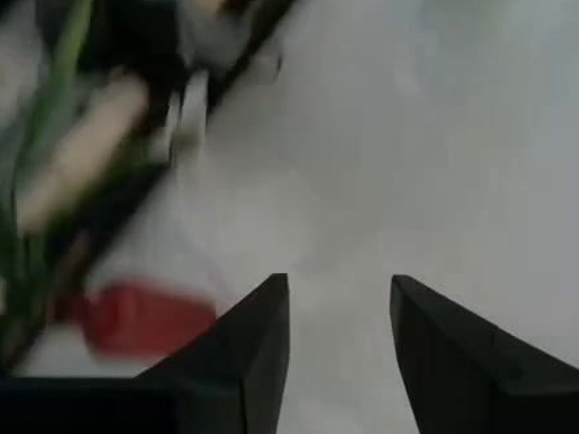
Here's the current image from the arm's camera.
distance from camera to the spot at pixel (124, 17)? 32.3 centimetres.
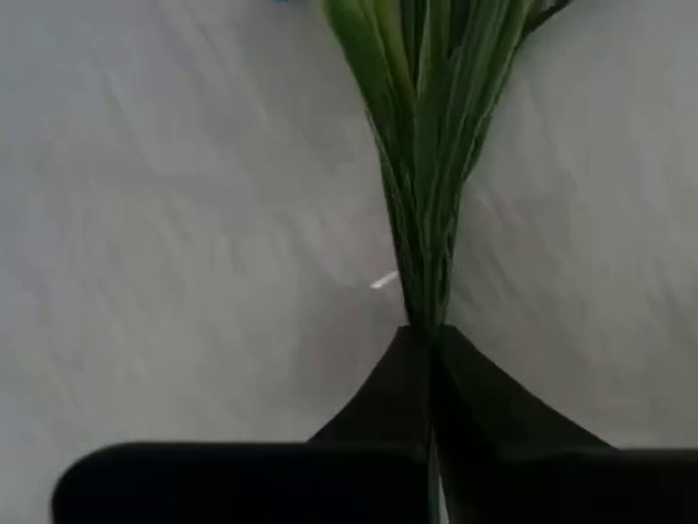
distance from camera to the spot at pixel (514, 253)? 10.8 centimetres.
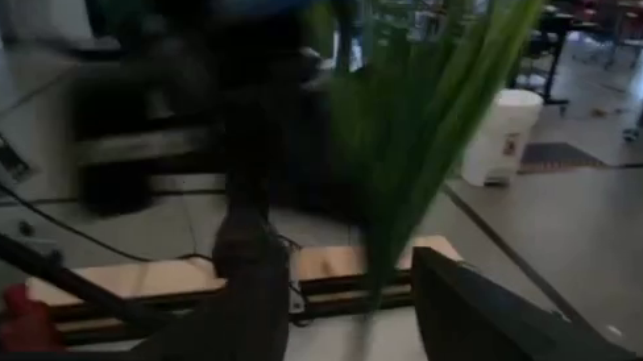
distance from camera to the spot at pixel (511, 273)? 211.8 centimetres.
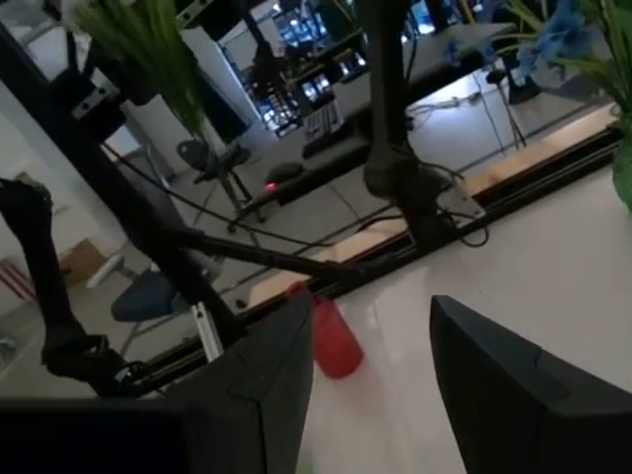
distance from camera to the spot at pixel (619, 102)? 44.2 centimetres.
